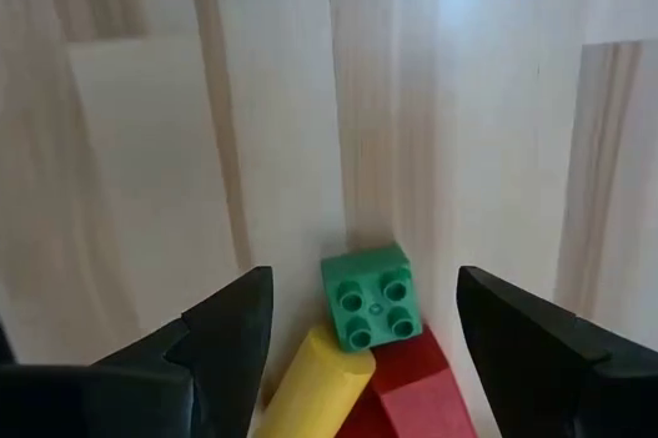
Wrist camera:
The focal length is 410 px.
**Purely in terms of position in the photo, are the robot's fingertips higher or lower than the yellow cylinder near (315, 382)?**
higher

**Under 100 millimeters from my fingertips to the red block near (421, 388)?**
yes

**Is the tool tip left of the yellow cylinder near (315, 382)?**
no

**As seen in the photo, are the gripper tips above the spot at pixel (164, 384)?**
yes

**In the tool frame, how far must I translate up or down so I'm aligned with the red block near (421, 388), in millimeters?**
down by 61 millimeters

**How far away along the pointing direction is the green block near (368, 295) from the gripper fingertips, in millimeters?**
33 millimeters

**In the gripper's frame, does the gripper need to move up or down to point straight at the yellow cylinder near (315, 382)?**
down

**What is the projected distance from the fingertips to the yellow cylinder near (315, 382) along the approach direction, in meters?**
0.027 meters

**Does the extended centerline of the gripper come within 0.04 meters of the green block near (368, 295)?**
yes

